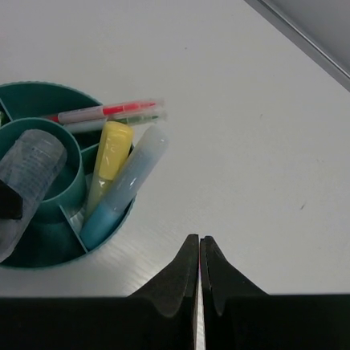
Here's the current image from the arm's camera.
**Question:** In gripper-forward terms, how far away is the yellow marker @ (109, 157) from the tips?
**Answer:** Around 4.2 in to go.

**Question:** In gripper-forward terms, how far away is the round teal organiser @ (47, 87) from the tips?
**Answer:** Around 6.1 in to go.

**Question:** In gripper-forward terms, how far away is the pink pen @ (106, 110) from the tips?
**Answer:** Around 5.5 in to go.

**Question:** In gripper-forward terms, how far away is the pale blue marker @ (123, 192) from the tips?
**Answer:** Around 3.3 in to go.

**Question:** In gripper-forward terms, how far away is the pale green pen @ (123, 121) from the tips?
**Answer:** Around 5.1 in to go.

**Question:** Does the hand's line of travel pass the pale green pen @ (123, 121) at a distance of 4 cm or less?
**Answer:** no

